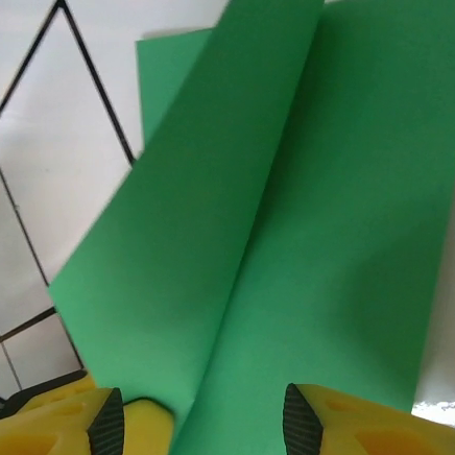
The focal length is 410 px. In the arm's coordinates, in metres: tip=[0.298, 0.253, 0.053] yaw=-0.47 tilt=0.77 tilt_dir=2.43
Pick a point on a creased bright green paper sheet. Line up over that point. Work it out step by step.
Creased bright green paper sheet: at (202, 333)
Going straight down, the gripper lands at: (294, 342)
Error right in the picture ≈ -0.025 m
Error up in the picture ≈ -0.001 m
Picture right, in the arm's axes = (cos(yaw), sin(yaw)) = (cos(-0.47), sin(-0.47)) = (0.892, -0.453)
Picture up, in the arm's axes = (-sin(yaw), cos(yaw)) = (0.453, 0.892)
Move = error right × picture right + error up × picture up = -0.025 × (0.892, -0.453) + (-0.001) × (0.453, 0.892) = (-0.023, 0.010) m
New position = tip + move = (0.298, 0.253) + (-0.023, 0.010) = (0.275, 0.263) m
Length of the move = √((-0.023)² + 0.010²) = 0.025 m
Lined up already (within 0.02 m)? 0.025 ≥ 0.02, so no
